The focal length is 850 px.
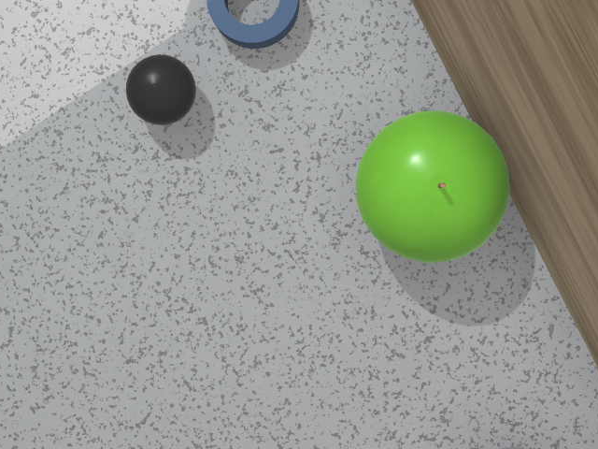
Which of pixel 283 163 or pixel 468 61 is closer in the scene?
pixel 468 61

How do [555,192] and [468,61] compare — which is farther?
[468,61]

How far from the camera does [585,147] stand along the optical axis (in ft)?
1.058

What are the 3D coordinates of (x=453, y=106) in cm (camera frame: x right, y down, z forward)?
(8.9, -6.8, 49.5)

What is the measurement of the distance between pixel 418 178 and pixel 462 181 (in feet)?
0.071

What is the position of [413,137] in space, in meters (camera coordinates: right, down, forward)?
(0.058, -0.044, 0.430)

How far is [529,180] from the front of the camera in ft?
1.418

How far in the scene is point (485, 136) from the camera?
0.440 metres

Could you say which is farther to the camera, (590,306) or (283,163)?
(283,163)

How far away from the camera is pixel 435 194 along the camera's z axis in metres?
0.422

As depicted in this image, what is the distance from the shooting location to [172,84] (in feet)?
1.519

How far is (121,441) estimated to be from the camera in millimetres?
507

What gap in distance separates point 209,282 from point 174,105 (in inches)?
4.25

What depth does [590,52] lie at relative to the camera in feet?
0.893

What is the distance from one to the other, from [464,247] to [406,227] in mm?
33

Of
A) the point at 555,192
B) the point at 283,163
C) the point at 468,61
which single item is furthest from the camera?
the point at 283,163

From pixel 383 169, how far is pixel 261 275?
0.366ft

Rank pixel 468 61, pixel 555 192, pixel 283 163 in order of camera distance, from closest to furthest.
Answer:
pixel 555 192 → pixel 468 61 → pixel 283 163

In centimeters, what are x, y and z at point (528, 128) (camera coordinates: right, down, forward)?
(10.3, -4.3, 38.6)

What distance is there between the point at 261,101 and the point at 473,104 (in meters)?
0.122

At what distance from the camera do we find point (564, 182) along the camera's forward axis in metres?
0.373

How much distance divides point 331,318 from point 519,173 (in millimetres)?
138

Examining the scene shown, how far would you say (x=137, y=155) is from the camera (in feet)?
1.648
